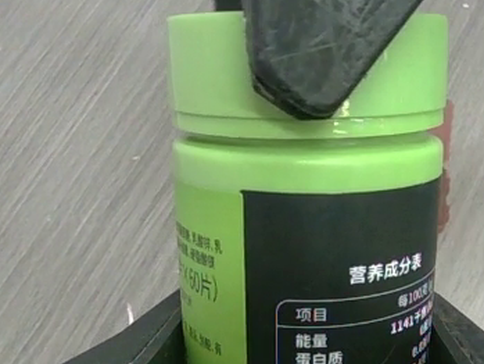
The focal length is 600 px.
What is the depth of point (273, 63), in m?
0.077
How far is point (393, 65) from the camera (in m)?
0.089
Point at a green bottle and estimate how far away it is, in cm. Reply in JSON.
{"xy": [305, 197], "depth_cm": 9.0}
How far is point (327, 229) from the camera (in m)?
0.092
